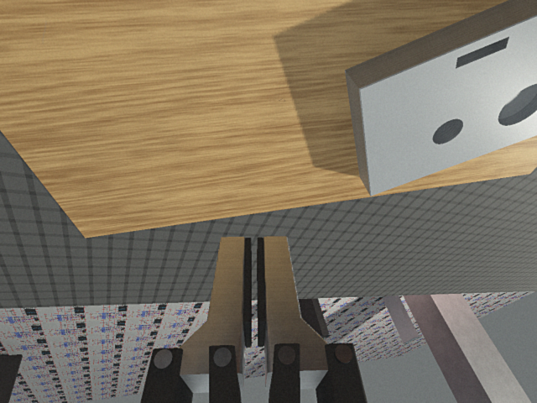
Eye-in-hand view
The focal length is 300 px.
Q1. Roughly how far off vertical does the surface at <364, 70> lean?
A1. roughly 0 deg

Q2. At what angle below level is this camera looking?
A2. roughly 39 deg

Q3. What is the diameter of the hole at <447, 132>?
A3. roughly 2 cm

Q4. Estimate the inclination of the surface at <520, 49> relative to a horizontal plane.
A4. roughly 0 deg

